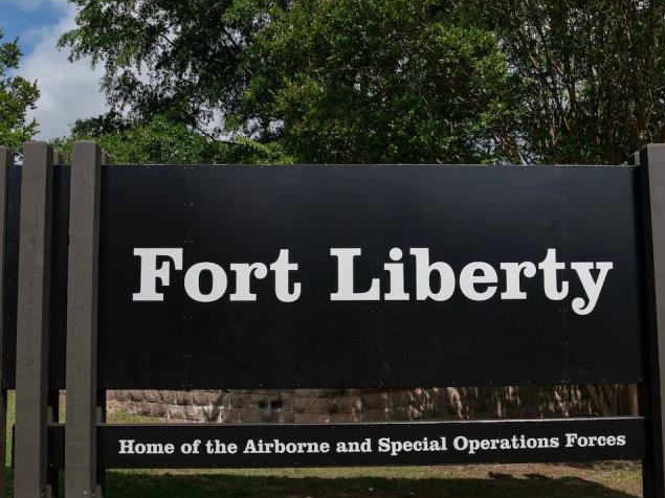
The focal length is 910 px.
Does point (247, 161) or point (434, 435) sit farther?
point (247, 161)

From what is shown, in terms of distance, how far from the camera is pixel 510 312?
7819 mm

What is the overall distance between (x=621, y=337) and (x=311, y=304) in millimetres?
2695

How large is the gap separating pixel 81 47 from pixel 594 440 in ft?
69.4

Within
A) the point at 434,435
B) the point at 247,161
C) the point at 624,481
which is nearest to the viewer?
the point at 434,435

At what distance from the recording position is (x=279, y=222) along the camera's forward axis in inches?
307

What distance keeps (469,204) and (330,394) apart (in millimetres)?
8067

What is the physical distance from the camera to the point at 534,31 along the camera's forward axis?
13344 mm

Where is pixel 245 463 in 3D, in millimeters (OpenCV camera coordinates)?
(-714, 1771, 7560)

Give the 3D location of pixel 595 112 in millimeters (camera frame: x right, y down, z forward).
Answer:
(3757, -1952, 12788)

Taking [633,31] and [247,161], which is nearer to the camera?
[633,31]

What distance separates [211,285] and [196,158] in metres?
14.0

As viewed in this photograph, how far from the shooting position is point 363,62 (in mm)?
13790

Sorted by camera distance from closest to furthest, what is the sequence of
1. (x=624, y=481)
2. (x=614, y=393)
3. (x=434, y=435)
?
(x=434, y=435) < (x=624, y=481) < (x=614, y=393)

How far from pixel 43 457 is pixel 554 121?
8.98 meters

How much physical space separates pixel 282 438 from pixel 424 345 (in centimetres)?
143

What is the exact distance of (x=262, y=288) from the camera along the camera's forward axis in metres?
7.77

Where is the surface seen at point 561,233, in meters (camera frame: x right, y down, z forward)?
(2.00, -0.13, 7.87)

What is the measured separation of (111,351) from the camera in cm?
771

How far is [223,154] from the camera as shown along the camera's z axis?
21.5m

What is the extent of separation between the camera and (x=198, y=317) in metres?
7.74

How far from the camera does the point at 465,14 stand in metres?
12.8

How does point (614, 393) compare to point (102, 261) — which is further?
point (614, 393)
